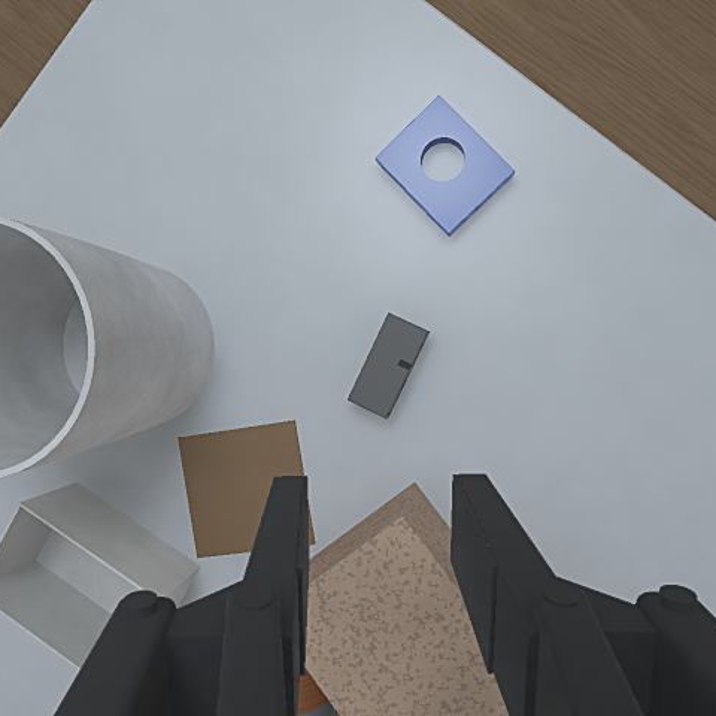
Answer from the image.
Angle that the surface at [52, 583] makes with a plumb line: 1°
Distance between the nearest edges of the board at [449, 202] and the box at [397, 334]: 5.9 cm
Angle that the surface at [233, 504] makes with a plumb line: 90°
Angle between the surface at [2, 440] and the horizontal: 89°
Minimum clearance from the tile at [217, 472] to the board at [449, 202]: 15.5 cm
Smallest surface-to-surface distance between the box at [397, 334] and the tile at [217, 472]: 4.1 cm
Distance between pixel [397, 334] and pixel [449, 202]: 8.8 cm
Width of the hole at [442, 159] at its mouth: 2.7 cm
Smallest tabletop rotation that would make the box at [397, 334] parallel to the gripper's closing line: 64°
